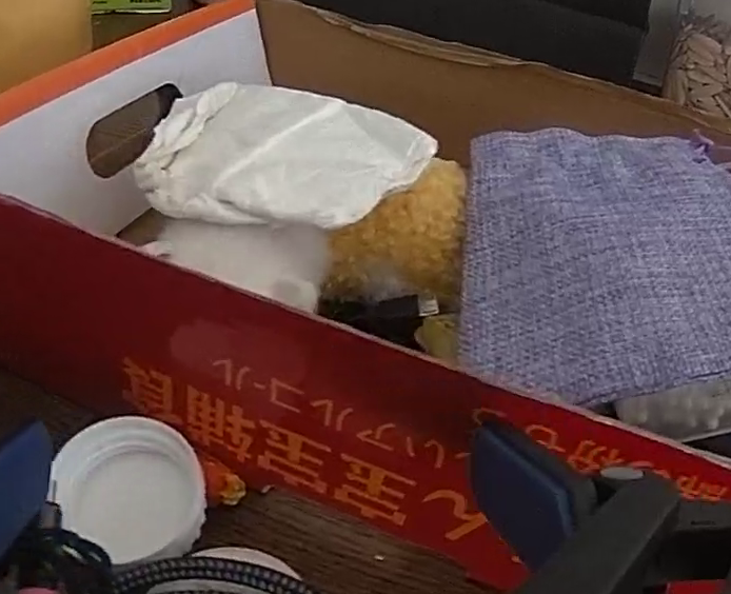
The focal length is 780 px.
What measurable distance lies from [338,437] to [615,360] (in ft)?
0.223

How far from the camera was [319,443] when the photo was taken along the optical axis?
0.189 metres

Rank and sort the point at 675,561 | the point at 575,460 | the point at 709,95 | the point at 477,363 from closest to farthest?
the point at 675,561
the point at 575,460
the point at 477,363
the point at 709,95

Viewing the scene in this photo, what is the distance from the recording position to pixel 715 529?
0.085 m

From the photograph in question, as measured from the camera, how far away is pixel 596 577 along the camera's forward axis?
72 mm

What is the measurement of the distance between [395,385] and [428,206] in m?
0.104

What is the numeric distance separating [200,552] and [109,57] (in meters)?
0.193

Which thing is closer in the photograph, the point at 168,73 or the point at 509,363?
the point at 509,363

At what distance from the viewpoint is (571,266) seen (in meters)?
0.212

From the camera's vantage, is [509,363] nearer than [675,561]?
No

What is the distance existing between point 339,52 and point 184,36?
8.3cm

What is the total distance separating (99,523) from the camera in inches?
6.59

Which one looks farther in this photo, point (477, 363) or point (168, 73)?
point (168, 73)

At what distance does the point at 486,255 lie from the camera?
0.781ft

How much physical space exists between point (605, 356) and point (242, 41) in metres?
0.261

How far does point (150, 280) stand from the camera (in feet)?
0.589

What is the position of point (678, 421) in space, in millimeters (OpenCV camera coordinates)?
(86, 34, 200)

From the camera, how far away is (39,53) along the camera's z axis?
1.263 ft

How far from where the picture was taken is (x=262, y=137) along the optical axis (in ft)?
0.809

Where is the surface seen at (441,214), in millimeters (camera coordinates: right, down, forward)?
(26, -27, 259)

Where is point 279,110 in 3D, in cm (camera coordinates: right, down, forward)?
(-2.9, -6.4, 26.4)

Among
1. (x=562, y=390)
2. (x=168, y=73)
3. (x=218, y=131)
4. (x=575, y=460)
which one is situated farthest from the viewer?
(x=168, y=73)

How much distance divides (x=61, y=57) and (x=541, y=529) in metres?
0.385
